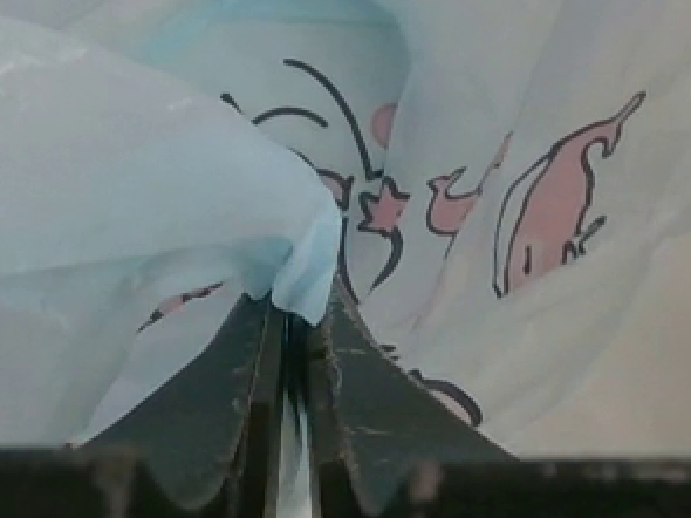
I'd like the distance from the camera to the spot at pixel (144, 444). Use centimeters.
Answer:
Estimated at 8.3 centimeters.
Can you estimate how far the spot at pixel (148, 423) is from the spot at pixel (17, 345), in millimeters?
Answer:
They're about 67 millimeters apart.
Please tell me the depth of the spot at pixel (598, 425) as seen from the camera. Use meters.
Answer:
About 0.408 meters.
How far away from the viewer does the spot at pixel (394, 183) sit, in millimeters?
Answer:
The depth is 299 millimeters.
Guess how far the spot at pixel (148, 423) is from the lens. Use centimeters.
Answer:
I'd say 8.8 centimeters.
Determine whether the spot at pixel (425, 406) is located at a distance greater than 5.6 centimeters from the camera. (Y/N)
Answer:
Y
